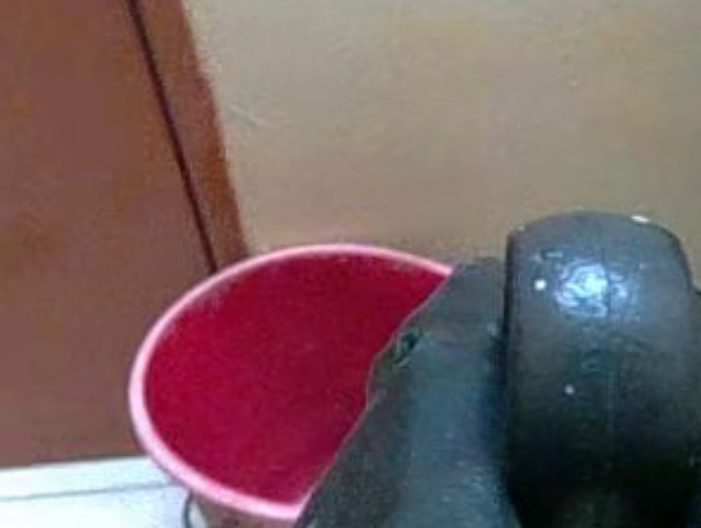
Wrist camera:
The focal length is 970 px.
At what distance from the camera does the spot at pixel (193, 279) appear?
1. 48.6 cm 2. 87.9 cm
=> 2.
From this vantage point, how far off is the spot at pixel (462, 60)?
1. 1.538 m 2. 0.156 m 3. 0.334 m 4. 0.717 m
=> 4.
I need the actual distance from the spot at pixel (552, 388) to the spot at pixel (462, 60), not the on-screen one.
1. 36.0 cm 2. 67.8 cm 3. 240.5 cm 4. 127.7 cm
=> 2.
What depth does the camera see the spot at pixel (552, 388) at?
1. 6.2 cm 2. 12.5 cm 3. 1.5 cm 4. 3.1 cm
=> 1.
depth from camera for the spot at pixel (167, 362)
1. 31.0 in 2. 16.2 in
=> 1.
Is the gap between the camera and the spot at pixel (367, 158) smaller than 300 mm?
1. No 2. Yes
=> 1.
